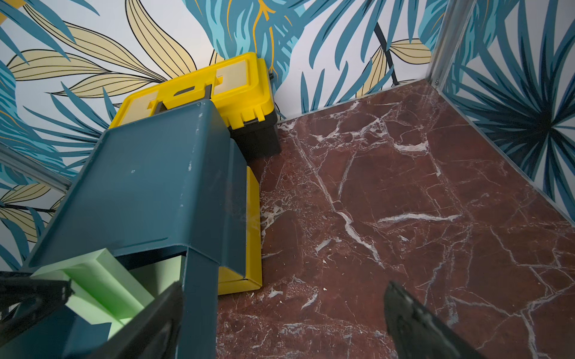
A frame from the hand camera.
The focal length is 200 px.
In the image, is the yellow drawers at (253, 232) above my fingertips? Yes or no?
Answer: yes
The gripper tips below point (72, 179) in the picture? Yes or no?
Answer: yes
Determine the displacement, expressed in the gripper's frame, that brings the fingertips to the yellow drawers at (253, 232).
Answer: left 5.3 centimetres, then down 15.1 centimetres, then forward 21.2 centimetres
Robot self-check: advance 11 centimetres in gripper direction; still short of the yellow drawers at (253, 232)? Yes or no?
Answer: yes
